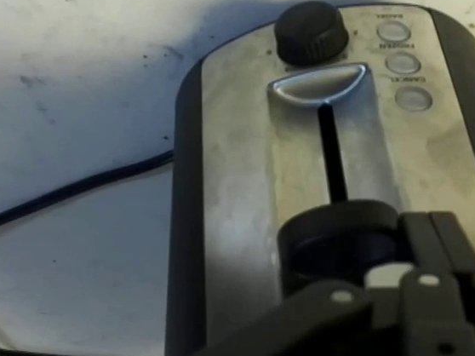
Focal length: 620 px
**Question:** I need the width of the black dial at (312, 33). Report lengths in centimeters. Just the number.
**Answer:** 2.7

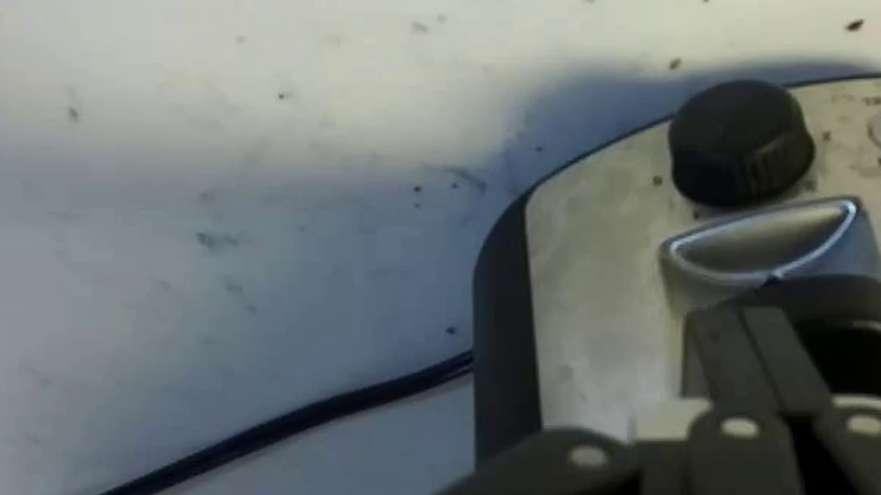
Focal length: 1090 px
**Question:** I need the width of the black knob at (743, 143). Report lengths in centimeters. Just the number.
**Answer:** 2.7

